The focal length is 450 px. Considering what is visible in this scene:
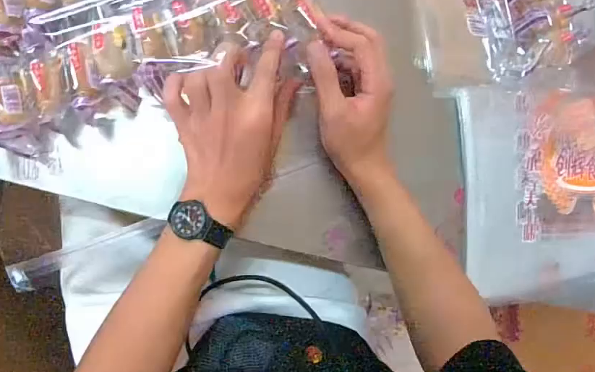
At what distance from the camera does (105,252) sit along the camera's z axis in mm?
486

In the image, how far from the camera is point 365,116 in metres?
0.379

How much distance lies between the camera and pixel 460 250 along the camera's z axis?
1.547 ft

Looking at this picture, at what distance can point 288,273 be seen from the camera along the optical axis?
52.3cm

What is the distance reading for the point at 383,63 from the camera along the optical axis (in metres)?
0.382

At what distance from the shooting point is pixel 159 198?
43.3cm

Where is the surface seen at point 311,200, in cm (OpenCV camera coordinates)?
(1.3, 1.4, 43.1)

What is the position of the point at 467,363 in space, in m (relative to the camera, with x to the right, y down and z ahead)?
(0.155, 0.147, 0.344)

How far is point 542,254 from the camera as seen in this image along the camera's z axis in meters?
0.493

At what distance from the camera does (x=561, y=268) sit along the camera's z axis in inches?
20.01

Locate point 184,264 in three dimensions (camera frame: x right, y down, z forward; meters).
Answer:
(-0.090, 0.064, 0.346)

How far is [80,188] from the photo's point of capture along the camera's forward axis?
39.1 cm
